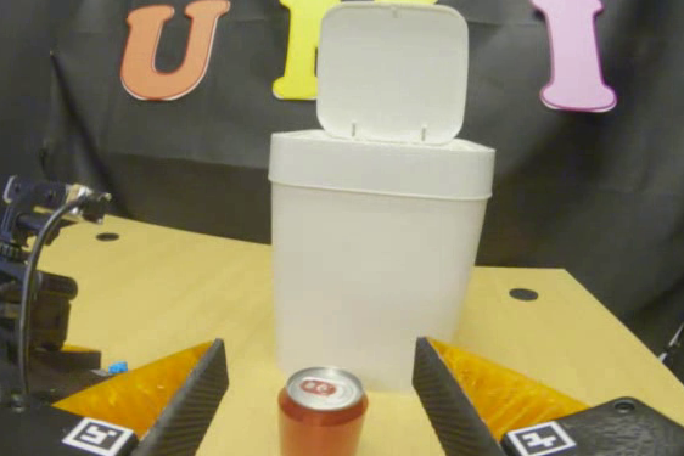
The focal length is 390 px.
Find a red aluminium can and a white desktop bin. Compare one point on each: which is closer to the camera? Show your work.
Red aluminium can: at (325, 393), depth ≈ 24.4 cm
White desktop bin: at (379, 180), depth ≈ 31.3 cm
Comparison: 24.4 < 31.3
Closer to the camera: red aluminium can
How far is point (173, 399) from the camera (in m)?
0.093
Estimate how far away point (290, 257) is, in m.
0.353
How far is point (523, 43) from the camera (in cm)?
67.7
